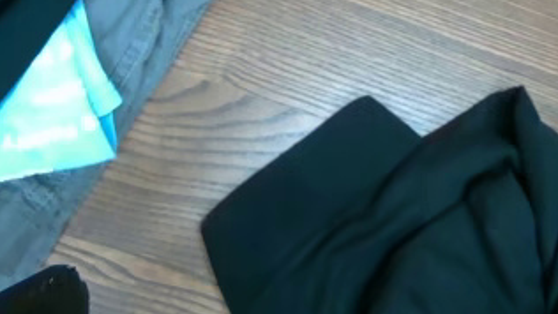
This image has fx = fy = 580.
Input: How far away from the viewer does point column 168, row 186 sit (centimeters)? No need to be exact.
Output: about 39cm
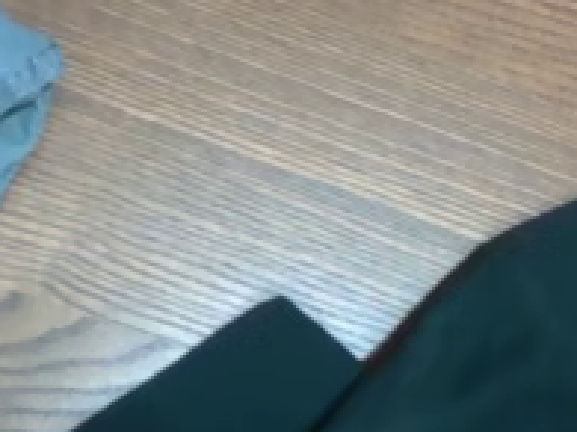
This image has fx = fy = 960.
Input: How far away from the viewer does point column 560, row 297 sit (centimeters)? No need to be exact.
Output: about 44cm
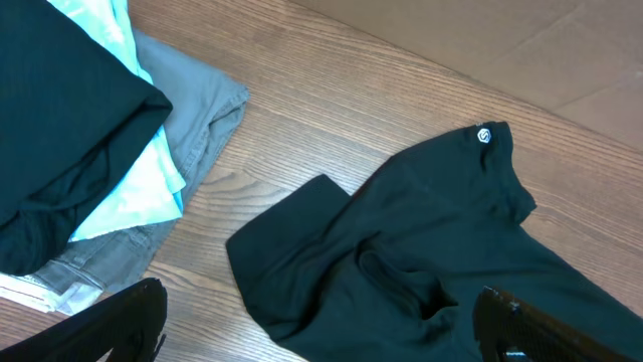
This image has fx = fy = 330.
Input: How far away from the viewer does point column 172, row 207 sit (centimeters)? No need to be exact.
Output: about 31cm
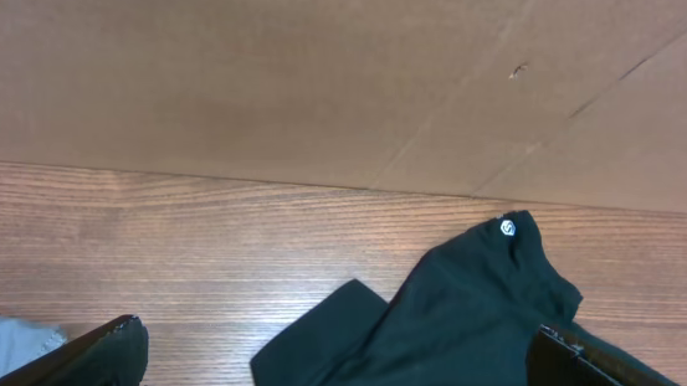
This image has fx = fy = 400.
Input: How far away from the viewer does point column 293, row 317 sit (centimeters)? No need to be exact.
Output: about 42cm
